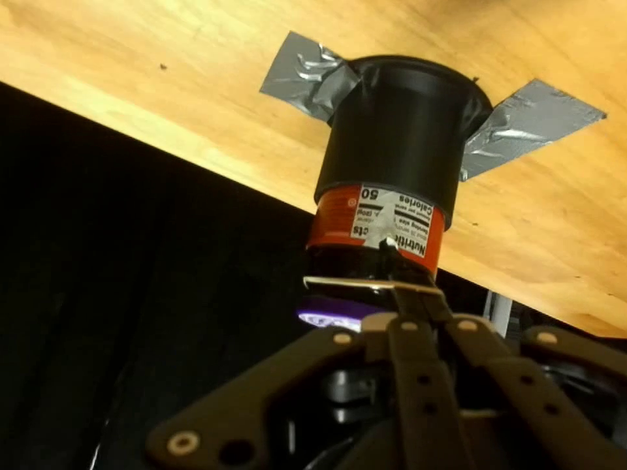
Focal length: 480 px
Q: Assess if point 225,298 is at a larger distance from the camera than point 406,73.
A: yes
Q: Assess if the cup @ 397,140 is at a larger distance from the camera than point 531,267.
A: no
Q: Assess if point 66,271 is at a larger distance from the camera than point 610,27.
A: yes
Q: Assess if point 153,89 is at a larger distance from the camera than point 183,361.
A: no
